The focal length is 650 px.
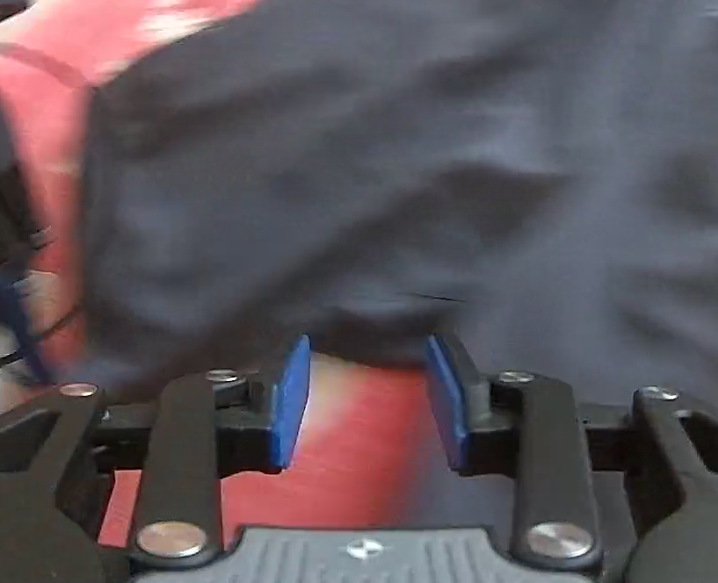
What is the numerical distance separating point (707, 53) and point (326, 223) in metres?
0.21

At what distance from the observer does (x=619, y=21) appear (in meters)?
0.31

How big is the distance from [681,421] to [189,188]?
12.93 inches

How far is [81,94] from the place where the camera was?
0.44m

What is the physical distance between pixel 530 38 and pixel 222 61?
0.635 feet

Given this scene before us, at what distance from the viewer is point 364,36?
0.37m

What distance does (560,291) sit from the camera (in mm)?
267

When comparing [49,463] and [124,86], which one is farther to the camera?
[124,86]

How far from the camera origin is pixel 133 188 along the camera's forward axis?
0.39 metres

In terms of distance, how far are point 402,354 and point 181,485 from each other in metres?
0.23

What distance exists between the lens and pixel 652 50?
290mm

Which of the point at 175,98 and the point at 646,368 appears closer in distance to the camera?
the point at 646,368

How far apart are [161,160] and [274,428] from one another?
1.075ft

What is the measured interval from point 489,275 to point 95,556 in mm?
246

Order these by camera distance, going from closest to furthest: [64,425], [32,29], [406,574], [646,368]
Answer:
1. [406,574]
2. [64,425]
3. [646,368]
4. [32,29]

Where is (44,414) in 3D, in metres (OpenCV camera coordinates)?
(-0.044, 0.019, 0.084)

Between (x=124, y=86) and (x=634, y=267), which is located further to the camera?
(x=124, y=86)

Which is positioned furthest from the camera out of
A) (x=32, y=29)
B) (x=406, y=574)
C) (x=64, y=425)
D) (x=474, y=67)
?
(x=32, y=29)

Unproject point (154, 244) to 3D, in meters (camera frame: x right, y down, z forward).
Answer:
(-0.117, -0.025, 0.362)

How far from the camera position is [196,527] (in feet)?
0.21

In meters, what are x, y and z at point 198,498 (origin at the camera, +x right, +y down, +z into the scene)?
(-0.018, 0.023, 0.069)

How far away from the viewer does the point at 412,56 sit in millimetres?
353

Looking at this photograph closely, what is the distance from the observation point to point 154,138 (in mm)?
392
